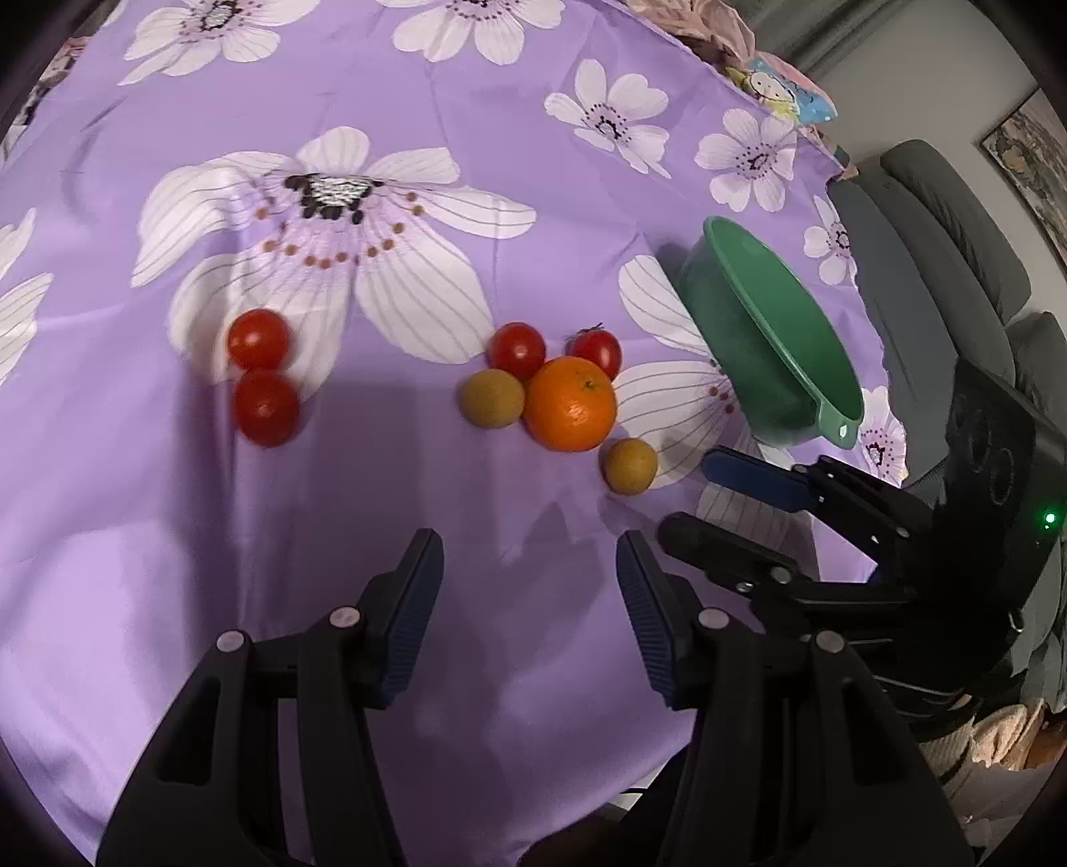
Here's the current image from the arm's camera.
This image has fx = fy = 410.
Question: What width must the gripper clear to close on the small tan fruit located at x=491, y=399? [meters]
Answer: Around 0.027 m, I'd say.

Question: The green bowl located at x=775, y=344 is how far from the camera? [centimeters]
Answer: 20.4 cm from the camera.

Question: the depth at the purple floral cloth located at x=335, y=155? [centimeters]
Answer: Its depth is about 20.3 cm.

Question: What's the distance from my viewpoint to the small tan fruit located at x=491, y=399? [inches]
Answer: About 6.5 in from the camera.

